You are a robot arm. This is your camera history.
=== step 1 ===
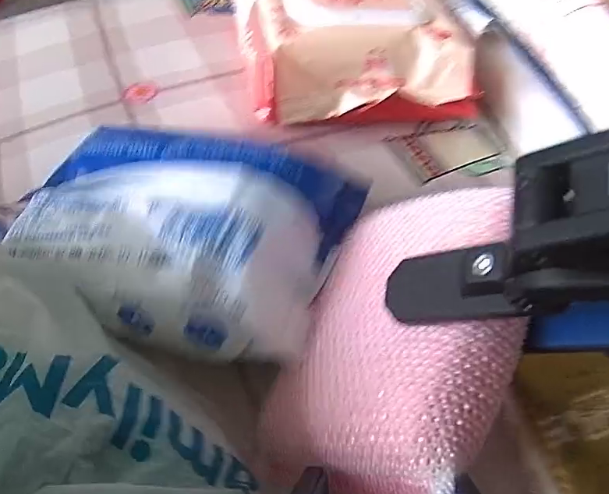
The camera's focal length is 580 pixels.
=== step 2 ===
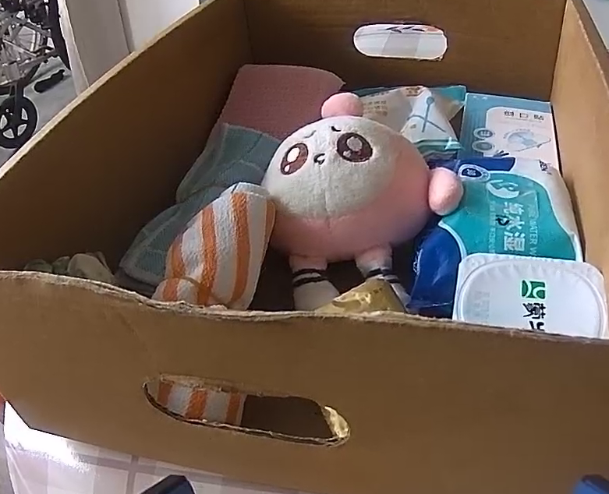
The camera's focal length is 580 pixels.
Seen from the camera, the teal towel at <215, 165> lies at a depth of 15 inches.
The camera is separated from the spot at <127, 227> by 13 inches.
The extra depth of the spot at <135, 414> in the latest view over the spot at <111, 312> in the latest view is 2 inches.
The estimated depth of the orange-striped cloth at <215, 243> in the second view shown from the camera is 11 inches.
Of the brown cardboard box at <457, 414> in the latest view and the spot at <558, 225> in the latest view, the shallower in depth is the brown cardboard box at <457, 414> in the latest view.
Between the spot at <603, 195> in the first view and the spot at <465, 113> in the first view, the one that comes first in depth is the spot at <603, 195> in the first view.
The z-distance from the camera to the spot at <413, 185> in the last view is 12 inches.
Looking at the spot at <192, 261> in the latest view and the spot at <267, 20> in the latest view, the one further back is the spot at <267, 20> in the latest view.
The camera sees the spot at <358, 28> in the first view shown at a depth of 11 inches.
